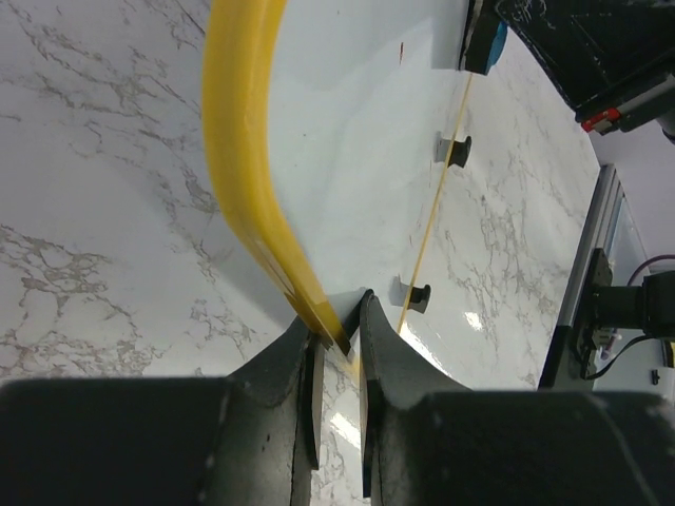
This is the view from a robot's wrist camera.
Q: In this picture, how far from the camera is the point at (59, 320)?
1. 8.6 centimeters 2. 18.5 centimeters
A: 2
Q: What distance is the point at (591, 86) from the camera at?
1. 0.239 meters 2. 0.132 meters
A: 1
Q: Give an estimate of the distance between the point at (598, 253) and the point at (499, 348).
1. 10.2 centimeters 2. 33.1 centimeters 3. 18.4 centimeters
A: 2
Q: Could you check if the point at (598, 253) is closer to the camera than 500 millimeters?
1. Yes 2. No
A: 2
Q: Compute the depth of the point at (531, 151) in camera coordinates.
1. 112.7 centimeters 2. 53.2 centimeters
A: 2
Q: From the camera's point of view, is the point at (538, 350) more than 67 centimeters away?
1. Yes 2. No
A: 2
